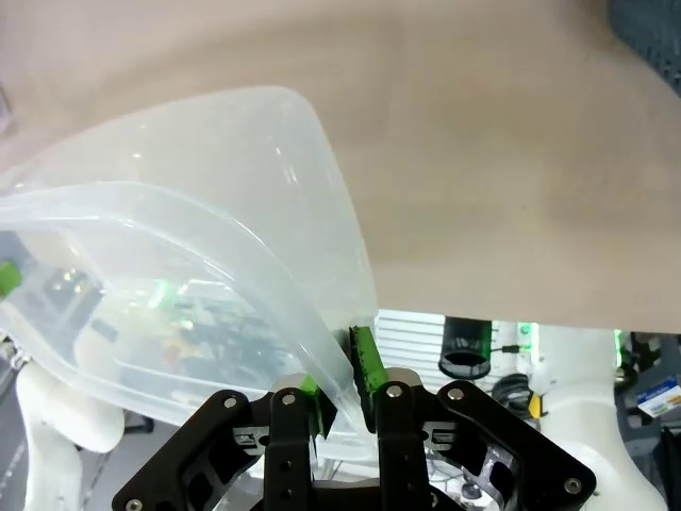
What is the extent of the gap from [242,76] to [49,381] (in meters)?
0.628

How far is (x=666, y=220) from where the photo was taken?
0.797ft

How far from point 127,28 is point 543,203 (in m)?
0.379

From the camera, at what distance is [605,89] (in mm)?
199

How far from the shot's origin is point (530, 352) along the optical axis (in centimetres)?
52.3

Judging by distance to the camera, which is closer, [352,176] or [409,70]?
[409,70]

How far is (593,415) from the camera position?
1.221 ft

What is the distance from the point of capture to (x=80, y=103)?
32.2 centimetres

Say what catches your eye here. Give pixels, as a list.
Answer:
- basket (213, 212)

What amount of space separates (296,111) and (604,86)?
0.731ft

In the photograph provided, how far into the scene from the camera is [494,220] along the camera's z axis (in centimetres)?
30.2

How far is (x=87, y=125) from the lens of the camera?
0.337 meters

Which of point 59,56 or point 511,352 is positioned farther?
point 511,352

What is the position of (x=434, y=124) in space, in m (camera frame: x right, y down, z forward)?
(0.067, -0.100, 0.260)

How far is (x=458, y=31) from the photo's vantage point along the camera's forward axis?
0.208m

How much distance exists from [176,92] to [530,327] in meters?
0.555

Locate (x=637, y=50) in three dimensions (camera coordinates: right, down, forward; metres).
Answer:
(0.191, -0.137, 0.165)

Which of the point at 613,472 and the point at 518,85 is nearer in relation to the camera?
the point at 518,85
